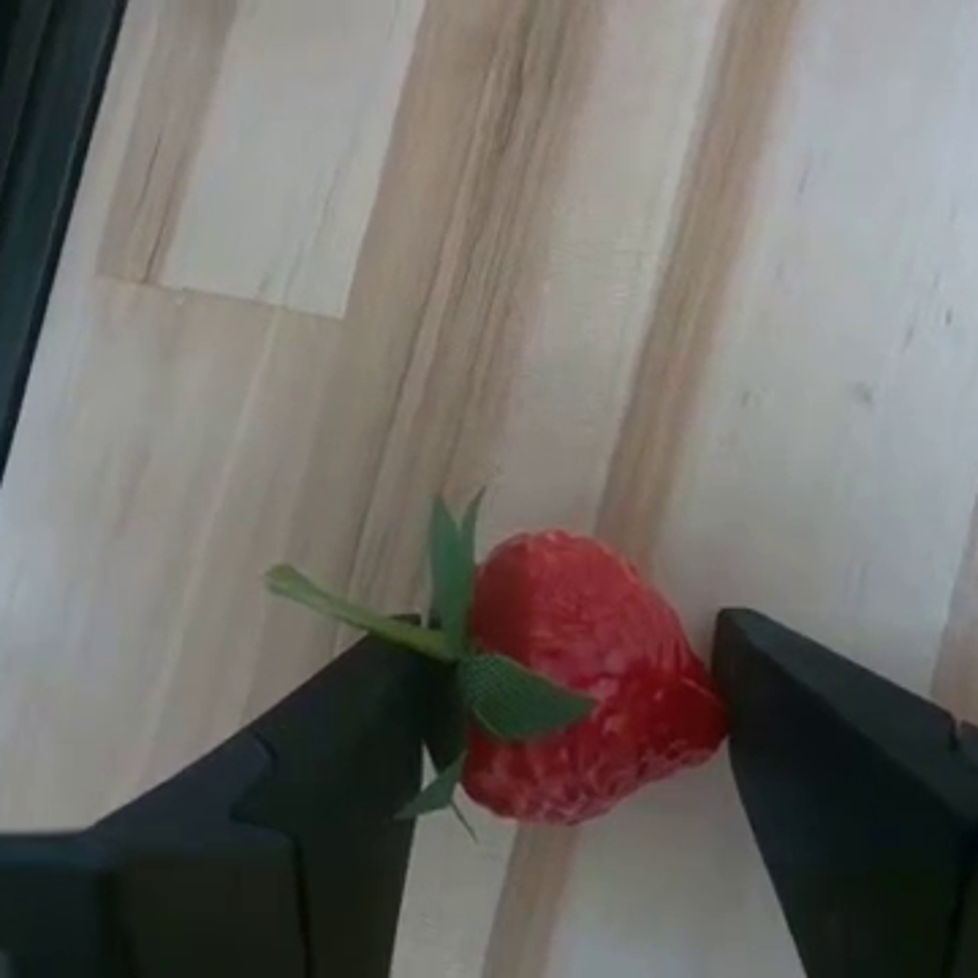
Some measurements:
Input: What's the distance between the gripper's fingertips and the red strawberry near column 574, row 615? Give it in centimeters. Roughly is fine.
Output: 1 cm
